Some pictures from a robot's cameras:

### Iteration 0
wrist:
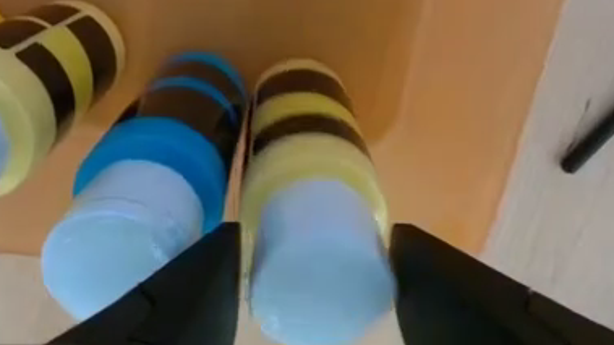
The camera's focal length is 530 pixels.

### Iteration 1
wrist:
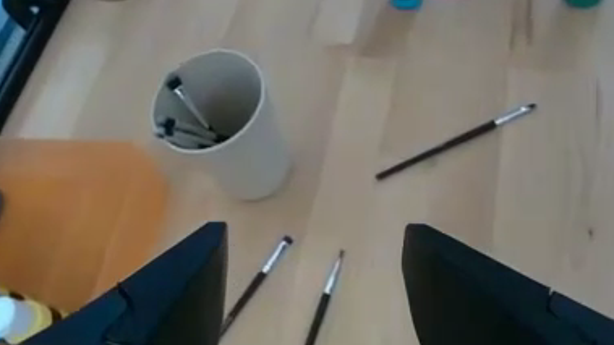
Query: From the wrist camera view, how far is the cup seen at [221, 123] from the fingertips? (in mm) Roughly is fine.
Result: 324 millimetres
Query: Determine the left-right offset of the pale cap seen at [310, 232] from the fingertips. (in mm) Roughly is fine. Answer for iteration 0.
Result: Left 2 millimetres
